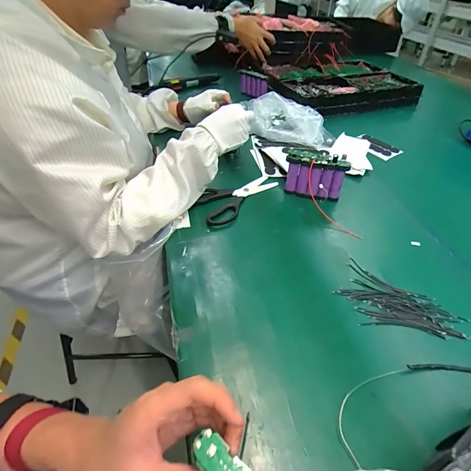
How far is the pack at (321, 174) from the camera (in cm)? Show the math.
Endpoints: (286, 157), (349, 169)
Real span ~ 12.3 cm
Apparent span = sqrt((349 - 286)**2 + (169 - 157)**2) = 64 px
Focal length ~ 300 px
Distance from the camera = focal length * real span / apparent span = 300 * 12.3 / 64 = 57.7 cm
